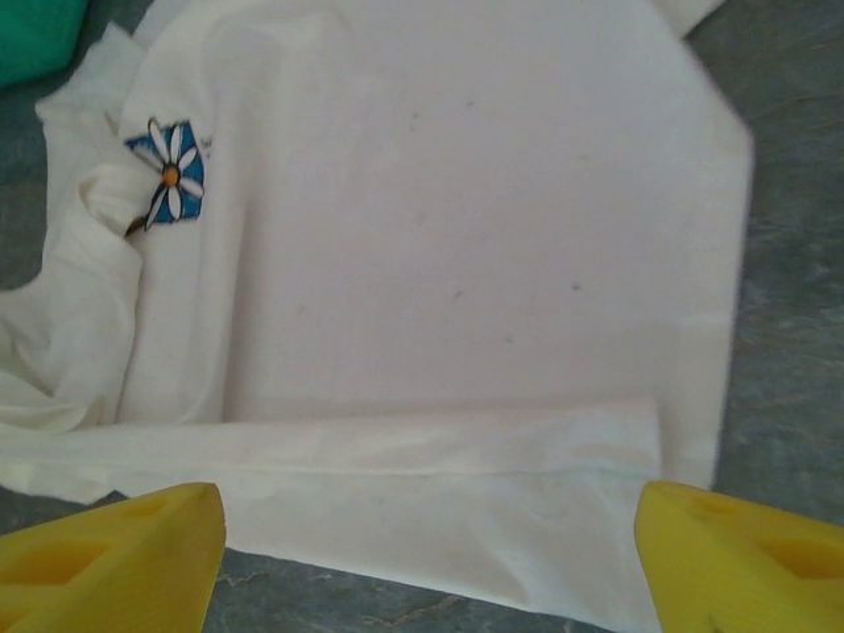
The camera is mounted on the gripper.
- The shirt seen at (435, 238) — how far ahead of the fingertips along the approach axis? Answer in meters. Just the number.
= 0.212
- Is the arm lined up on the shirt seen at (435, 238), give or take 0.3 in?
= No.
